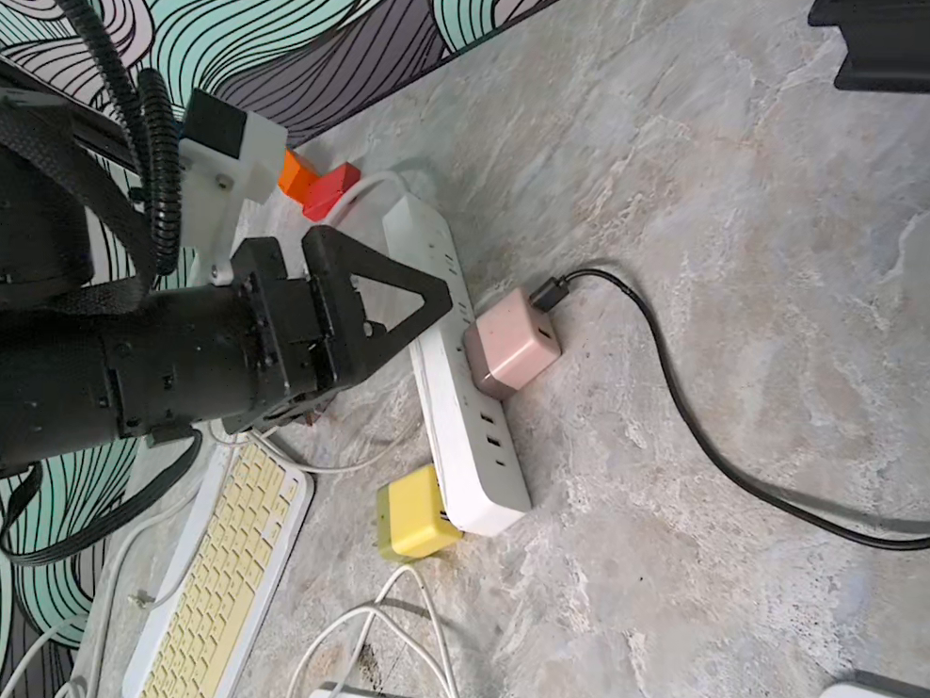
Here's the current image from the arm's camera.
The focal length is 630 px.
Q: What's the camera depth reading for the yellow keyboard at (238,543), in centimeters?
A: approximately 50.4 centimeters
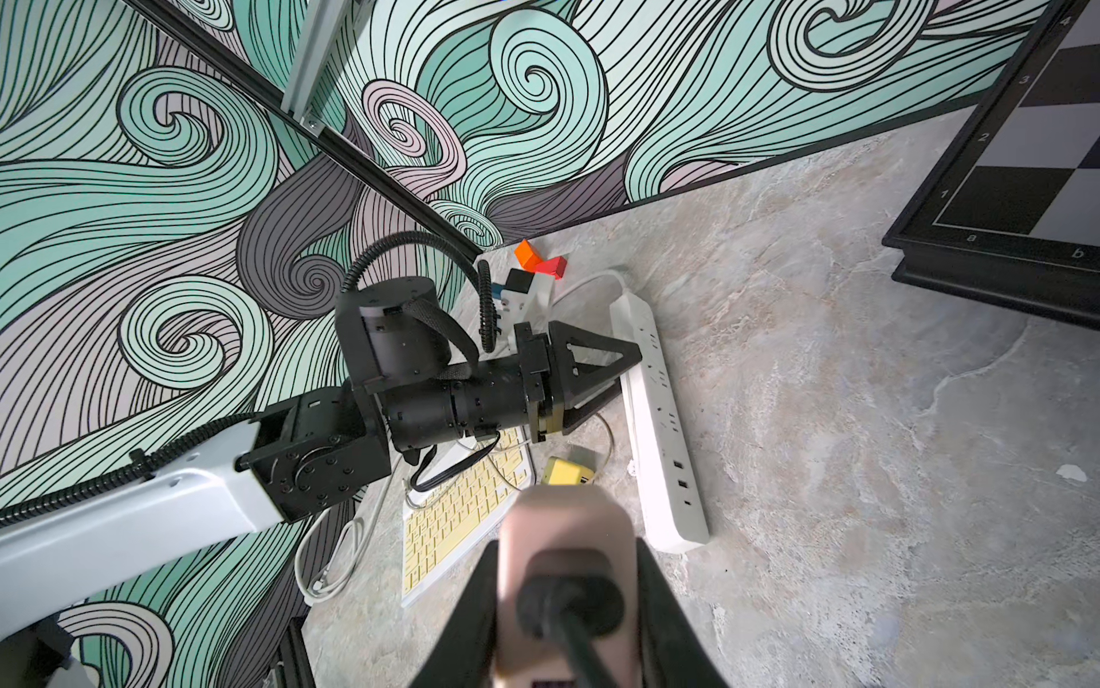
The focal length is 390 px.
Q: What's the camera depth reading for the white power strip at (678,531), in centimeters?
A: approximately 26.8 centimeters
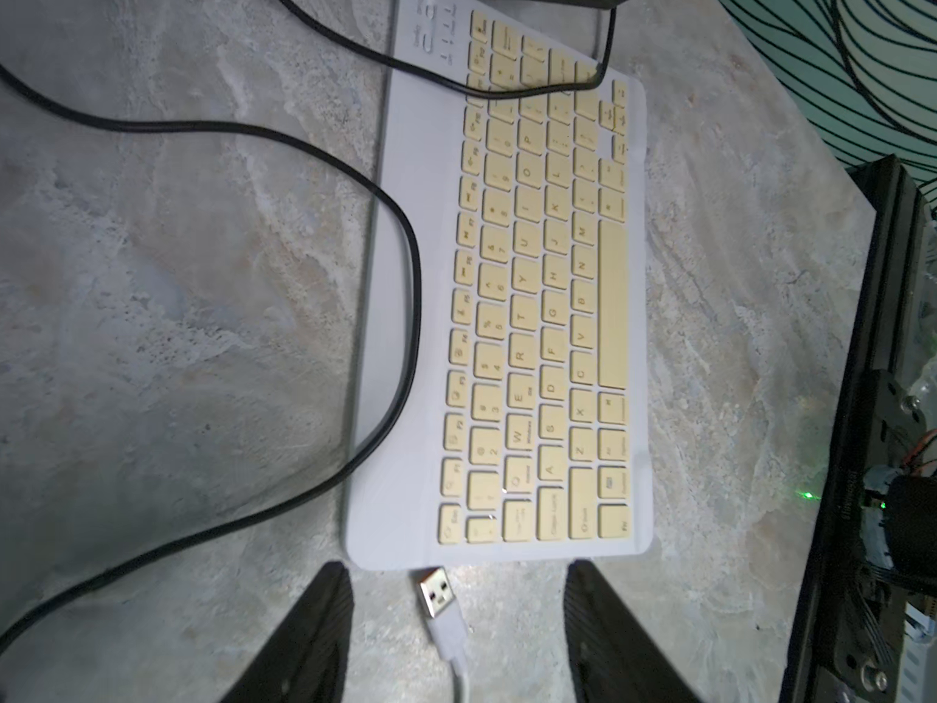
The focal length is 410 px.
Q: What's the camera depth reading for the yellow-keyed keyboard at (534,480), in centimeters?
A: approximately 18.1 centimeters
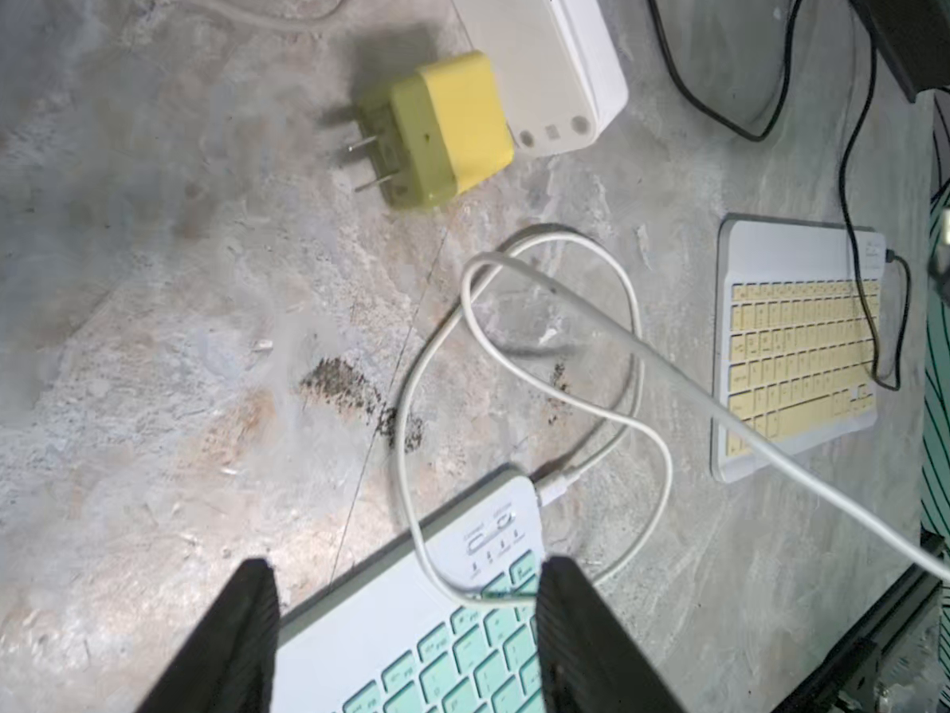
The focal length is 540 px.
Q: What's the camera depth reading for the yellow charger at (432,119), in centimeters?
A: approximately 17.5 centimeters
